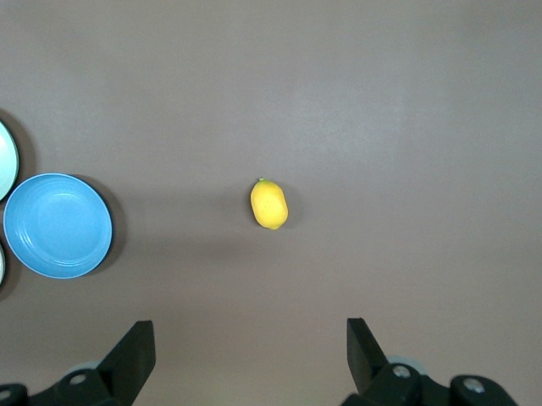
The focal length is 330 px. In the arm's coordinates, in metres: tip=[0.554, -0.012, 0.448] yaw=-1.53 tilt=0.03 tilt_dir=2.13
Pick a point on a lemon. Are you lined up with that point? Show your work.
Lemon: at (268, 200)
Going straight down, the gripper lands at: (271, 209)
Gap right in the picture ≈ -0.005 m
Gap up in the picture ≈ 0.014 m
Picture right, in the arm's axes = (cos(yaw), sin(yaw)) = (cos(-1.53), sin(-1.53)) = (0.041, -0.999)
Picture up, in the arm's axes = (-sin(yaw), cos(yaw)) = (0.999, 0.041)
Move = gap right × picture right + gap up × picture up = -0.005 × (0.041, -0.999) + 0.014 × (0.999, 0.041) = (0.014, 0.006) m
New position = tip + move = (0.554, -0.012) + (0.014, 0.006) = (0.568, -0.006) m
Distance to move = √(0.014² + 0.006²) = 0.015 m
Lined up (within 0.02 m)? 0.015 < 0.02, so yes
